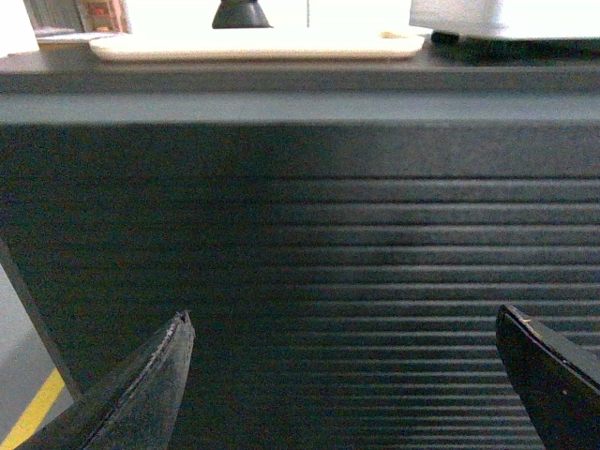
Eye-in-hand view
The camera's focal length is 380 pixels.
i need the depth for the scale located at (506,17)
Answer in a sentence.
From the viewpoint of this photo, the scale located at (506,17) is 29.7cm away.

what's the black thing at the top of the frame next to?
It's right by the long cream-coloured flat piece, just behind it.

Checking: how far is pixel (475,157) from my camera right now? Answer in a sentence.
The distance between the camera and pixel (475,157) comes out to 29.7cm.

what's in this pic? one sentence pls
A wrist or gripper camera view of a dark ridged surface, with two dark gripper fingers at the bottom corners and a few objects along the top edge.

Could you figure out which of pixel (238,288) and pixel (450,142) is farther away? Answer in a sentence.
Out of pixel (238,288) and pixel (450,142), the one further from the camera is pixel (238,288).

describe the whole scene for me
Most of the view is a dark surface with horizontal ridges running across it, and a bit of grey floor with a yellow line shows at the lower left. Along the top there's a pale flat tray-like piece, part of a black object behind it and a silvery flat item off to the right. Two dark textured gripper fingers poke in from the bottom corners with nothing held between them.

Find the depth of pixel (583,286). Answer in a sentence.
The z-distance from the camera to pixel (583,286) is 35.5cm.

